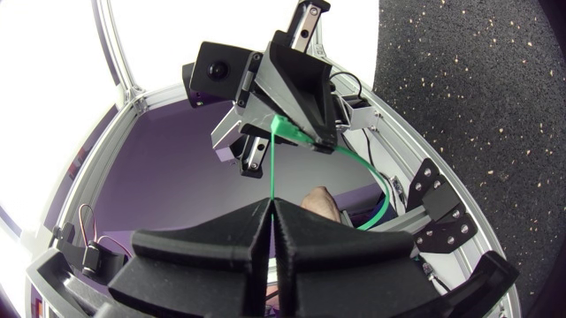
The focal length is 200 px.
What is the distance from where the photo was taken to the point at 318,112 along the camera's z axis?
0.358ft

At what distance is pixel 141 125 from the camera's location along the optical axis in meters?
2.090

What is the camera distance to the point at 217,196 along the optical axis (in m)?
1.491

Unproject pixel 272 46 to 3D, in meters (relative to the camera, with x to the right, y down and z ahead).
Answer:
(-0.001, -0.066, 0.118)

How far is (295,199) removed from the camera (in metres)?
1.462

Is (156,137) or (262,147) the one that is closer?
(262,147)

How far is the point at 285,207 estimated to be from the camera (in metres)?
0.077

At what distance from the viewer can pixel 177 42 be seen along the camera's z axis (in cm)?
59.9

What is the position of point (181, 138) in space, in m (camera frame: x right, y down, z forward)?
(-0.956, -0.112, 1.914)

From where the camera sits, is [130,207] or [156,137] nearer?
[130,207]

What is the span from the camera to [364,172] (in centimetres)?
157.9

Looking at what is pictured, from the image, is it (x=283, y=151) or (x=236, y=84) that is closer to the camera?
(x=236, y=84)

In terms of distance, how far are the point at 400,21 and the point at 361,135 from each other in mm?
360

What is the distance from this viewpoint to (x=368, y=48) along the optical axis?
40.5 centimetres

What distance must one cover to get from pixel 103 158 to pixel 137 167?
1503 millimetres

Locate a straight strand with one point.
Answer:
(271, 161)

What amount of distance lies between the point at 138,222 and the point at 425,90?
1903 millimetres

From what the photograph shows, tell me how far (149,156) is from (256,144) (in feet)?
6.596
